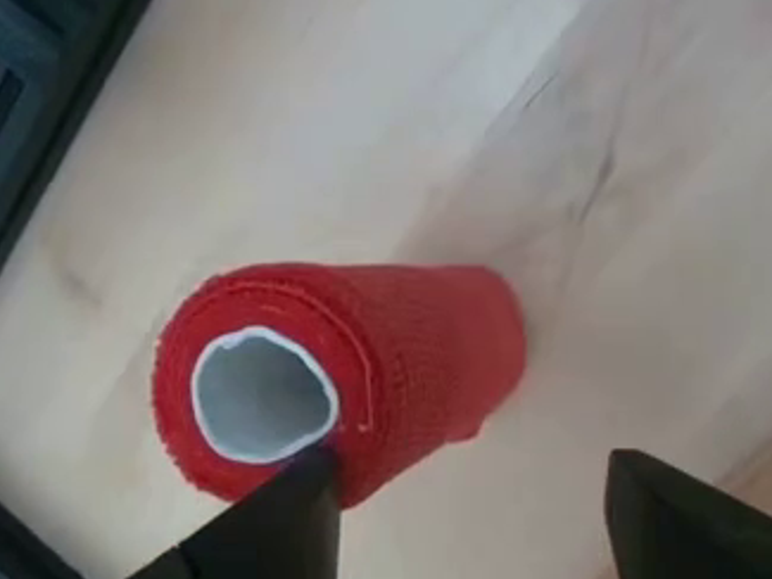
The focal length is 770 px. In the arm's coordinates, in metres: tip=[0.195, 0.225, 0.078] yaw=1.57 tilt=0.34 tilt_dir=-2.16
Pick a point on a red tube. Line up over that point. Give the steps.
Red tube: at (359, 380)
Going straight down, the gripper lands at: (562, 364)
Offset right in the image ~ -0.019 m
Offset up in the image ~ 0.014 m (measured in the arm's xy plane; from this camera angle, the point appears below the landing spot)
Image right, in the arm's axes = (cos(yaw), sin(yaw)) = (cos(1.57), sin(1.57)) = (0.001, 1.000)
Image up, in the arm's axes = (-sin(yaw), cos(yaw)) = (-1.000, 0.001)
Move = offset right * image right + offset up * image up = -0.019 * (0.001, 1.000) + 0.014 * (-1.000, 0.001) = (-0.014, -0.019) m
Goal = tip + move = (0.195, 0.225) + (-0.014, -0.019) = (0.181, 0.206) m
Distance to move = sqrt((-0.014)**2 + (-0.019)**2) = 0.024 m
Lined up before moving (within 0.02 m)? 0.024 >= 0.02, so no
